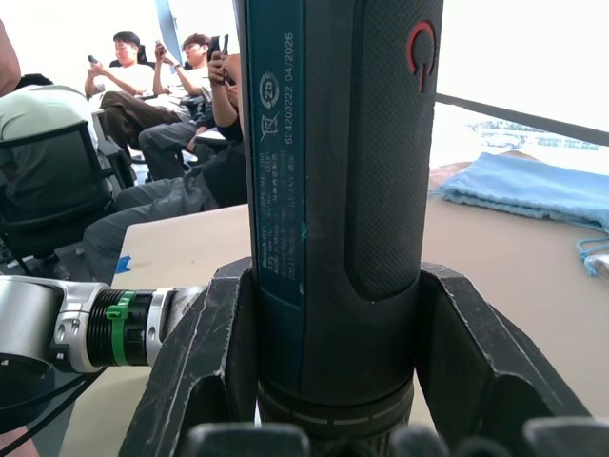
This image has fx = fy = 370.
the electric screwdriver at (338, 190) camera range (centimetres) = 6.3
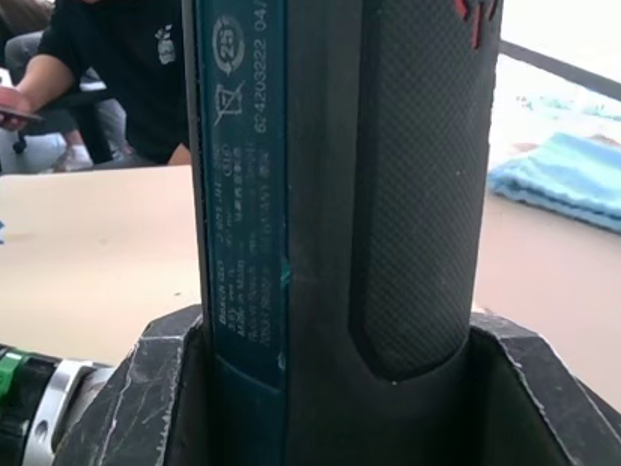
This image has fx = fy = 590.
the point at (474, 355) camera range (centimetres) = 8.0
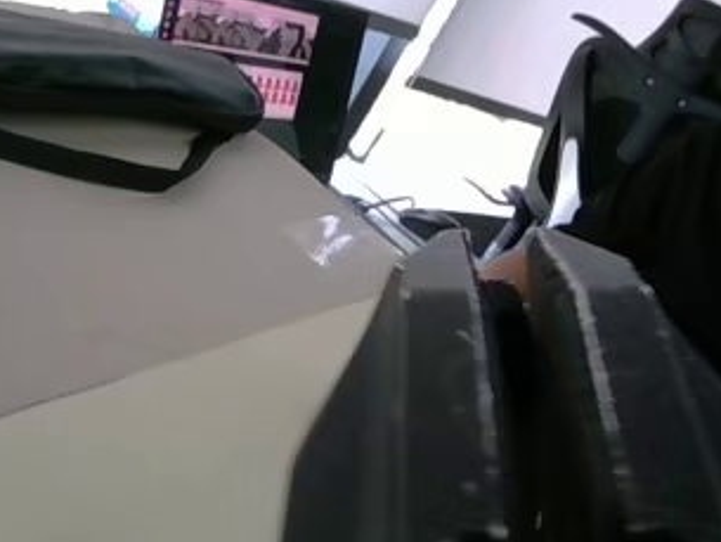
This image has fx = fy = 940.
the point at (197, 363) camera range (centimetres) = 48.0
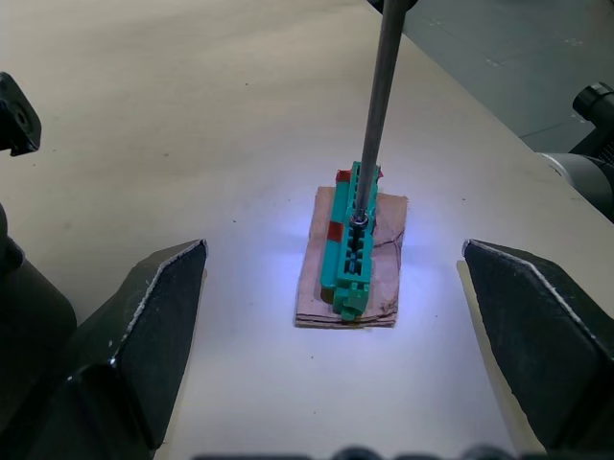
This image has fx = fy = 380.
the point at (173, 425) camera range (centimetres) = 8.6
